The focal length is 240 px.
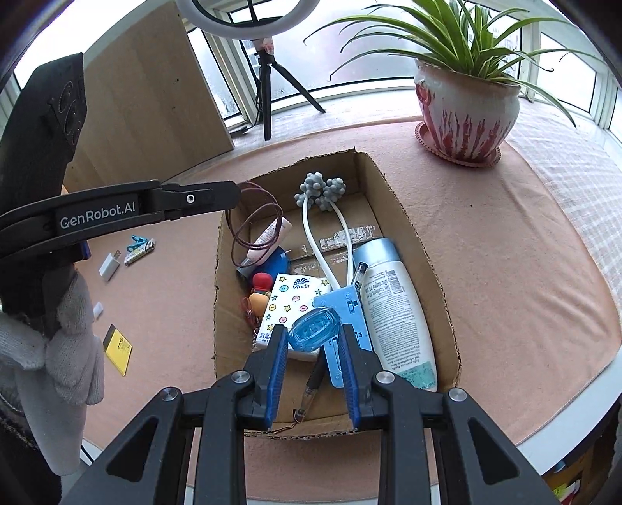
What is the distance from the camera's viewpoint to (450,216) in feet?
0.823

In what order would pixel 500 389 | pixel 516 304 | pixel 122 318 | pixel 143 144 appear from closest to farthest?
pixel 500 389 → pixel 516 304 → pixel 122 318 → pixel 143 144

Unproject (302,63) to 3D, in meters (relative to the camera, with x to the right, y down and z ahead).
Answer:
(-0.022, -0.467, 0.455)

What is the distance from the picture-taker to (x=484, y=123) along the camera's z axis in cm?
20.7

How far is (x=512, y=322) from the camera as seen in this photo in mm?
167

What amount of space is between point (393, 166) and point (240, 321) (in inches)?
11.25

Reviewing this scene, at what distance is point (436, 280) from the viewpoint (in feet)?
0.497

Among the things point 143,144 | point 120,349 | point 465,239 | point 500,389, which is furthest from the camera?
point 143,144

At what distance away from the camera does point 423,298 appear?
0.562ft

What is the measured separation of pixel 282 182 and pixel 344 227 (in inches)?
3.57

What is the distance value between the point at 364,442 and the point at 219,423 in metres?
0.166

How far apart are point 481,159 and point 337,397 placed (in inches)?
14.49

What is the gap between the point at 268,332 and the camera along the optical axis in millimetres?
187

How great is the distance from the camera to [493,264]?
0.205 metres

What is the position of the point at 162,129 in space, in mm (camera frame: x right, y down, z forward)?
(-323, -276, 402)

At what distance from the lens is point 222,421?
51 millimetres

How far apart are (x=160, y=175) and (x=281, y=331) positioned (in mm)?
566

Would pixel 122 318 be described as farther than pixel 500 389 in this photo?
Yes

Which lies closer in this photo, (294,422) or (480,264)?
(294,422)

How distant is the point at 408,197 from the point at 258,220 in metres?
0.196

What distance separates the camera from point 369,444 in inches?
5.82

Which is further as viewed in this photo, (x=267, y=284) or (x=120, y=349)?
(x=120, y=349)

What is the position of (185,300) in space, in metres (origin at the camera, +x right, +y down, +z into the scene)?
(-0.163, 0.060, 0.276)
